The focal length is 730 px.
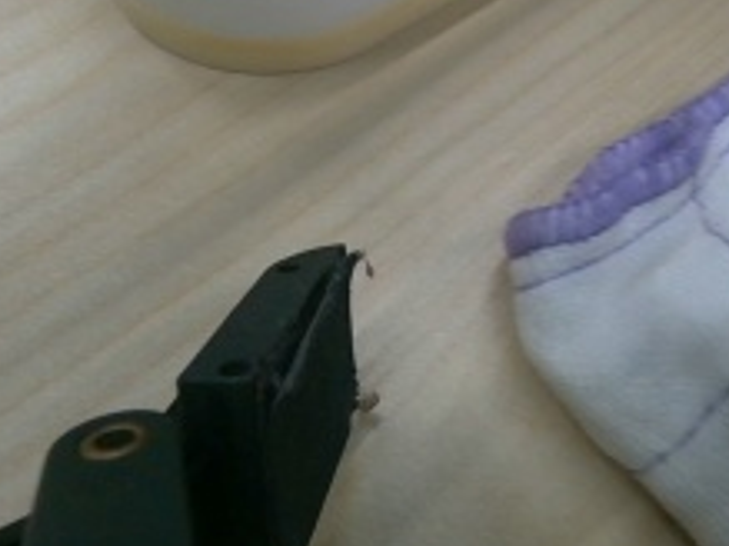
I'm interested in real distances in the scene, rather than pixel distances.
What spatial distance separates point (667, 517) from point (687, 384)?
0.024 m

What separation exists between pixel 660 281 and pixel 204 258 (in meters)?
0.076

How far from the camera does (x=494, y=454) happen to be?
11.0 cm

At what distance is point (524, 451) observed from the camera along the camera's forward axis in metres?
0.110

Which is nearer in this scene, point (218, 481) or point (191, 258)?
point (218, 481)

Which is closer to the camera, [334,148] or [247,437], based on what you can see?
[247,437]

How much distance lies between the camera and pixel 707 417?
0.303 feet

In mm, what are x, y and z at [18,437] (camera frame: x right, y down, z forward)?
(-49, 24, 115)

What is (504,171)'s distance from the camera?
134 mm

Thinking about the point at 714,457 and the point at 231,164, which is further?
the point at 231,164

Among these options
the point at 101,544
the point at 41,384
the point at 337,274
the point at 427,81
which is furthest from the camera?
the point at 427,81

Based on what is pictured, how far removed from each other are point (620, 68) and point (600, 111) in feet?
0.044

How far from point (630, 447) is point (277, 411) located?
0.061 meters

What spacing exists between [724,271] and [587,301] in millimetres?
22

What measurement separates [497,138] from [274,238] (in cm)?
4.6

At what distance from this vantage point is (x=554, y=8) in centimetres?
15.3

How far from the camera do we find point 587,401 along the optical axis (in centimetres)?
11.0

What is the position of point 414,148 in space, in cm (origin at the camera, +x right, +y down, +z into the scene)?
(1.0, -2.4, 13.7)

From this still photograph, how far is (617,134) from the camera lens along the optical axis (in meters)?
0.137

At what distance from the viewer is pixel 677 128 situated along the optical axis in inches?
5.17

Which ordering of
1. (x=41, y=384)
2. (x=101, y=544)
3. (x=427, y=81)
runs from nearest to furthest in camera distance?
(x=101, y=544) < (x=41, y=384) < (x=427, y=81)

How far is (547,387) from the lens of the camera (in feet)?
0.376

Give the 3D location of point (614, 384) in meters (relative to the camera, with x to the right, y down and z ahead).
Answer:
(0.039, 0.018, 0.110)
